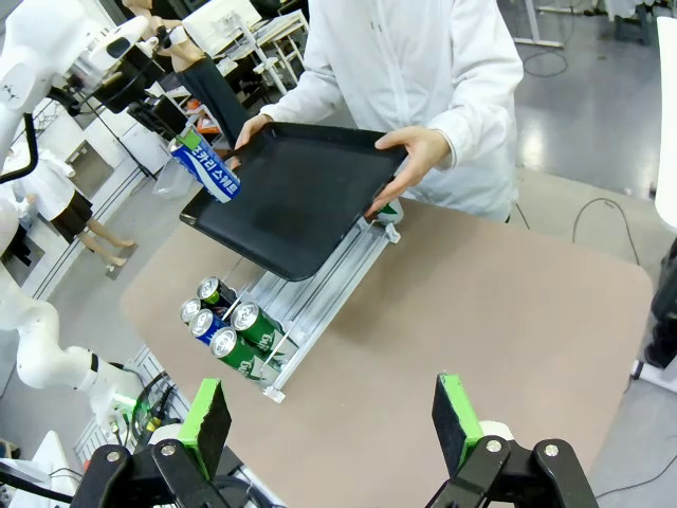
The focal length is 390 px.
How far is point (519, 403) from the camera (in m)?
0.467
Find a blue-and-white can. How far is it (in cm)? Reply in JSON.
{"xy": [191, 148], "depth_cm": 51.5}
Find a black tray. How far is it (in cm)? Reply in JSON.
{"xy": [311, 179], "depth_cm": 64.8}
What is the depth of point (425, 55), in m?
0.599
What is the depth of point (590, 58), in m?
2.183
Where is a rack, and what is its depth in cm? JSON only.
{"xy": [304, 306], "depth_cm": 72.0}
